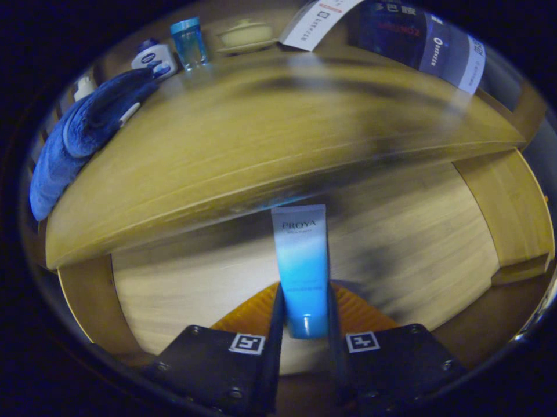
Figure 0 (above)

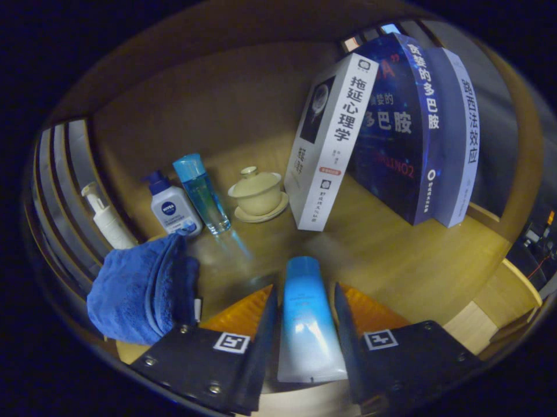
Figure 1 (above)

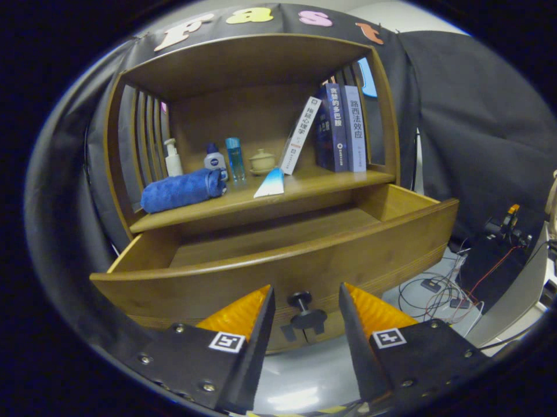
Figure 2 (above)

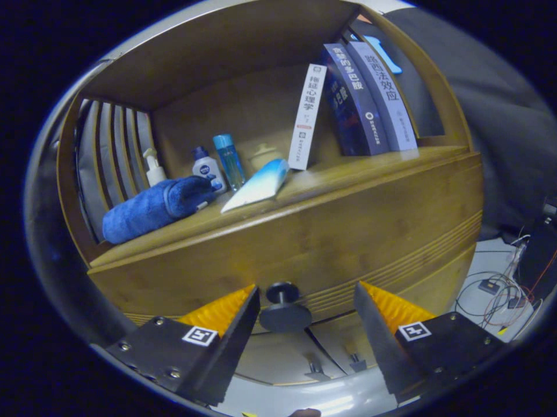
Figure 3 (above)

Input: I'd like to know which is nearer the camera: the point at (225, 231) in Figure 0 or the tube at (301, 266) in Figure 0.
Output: The tube at (301, 266) in Figure 0
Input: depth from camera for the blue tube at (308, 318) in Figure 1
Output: About 0.102 meters
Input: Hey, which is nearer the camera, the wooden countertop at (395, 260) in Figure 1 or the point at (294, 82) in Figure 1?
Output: The wooden countertop at (395, 260) in Figure 1
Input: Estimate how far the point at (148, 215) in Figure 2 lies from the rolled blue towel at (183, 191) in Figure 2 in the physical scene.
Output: About 0.105 meters
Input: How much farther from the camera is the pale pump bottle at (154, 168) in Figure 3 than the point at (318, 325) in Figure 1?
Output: 0.265 meters
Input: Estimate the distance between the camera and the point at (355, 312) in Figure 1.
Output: About 0.088 meters
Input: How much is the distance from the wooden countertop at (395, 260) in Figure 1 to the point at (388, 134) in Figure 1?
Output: About 0.162 meters
